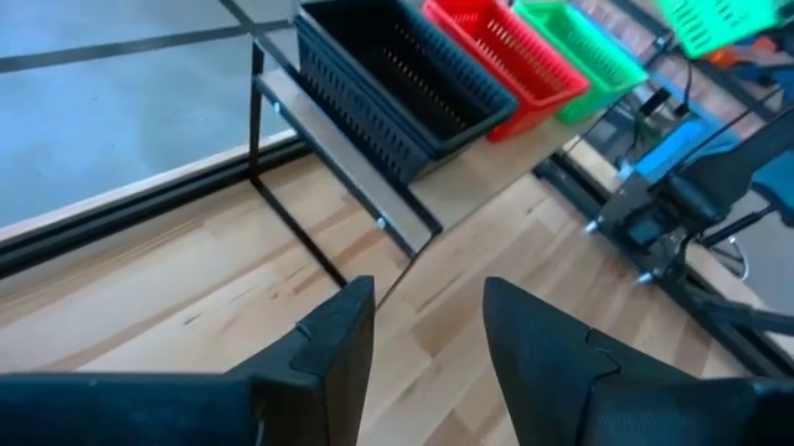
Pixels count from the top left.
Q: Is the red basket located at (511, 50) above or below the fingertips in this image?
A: above
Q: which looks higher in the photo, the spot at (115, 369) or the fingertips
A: the fingertips
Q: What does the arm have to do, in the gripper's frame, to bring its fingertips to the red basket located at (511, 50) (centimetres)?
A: 10.9 right, then 8.7 up, then 37.3 forward
